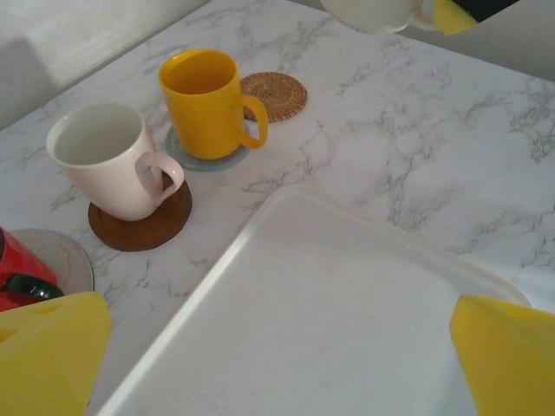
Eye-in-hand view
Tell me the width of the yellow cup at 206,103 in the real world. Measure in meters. 0.079m
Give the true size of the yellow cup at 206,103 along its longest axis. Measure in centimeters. 11.6cm
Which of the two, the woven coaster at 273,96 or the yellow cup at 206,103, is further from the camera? the woven coaster
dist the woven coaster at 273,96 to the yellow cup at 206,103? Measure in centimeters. 17.0cm
